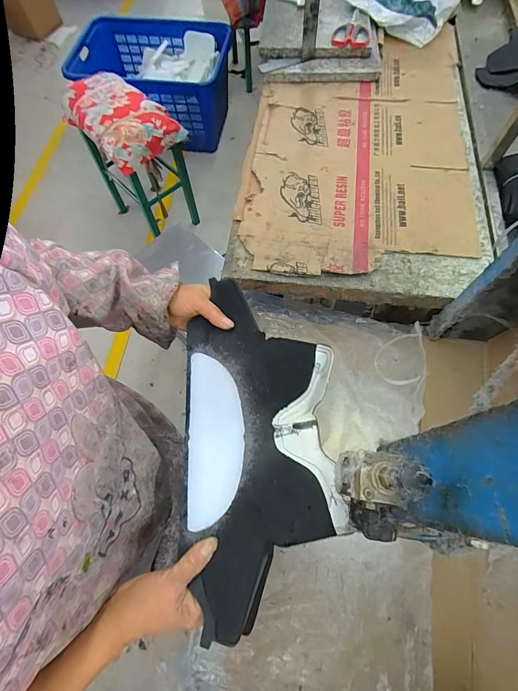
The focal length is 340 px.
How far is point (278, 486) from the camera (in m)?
0.363
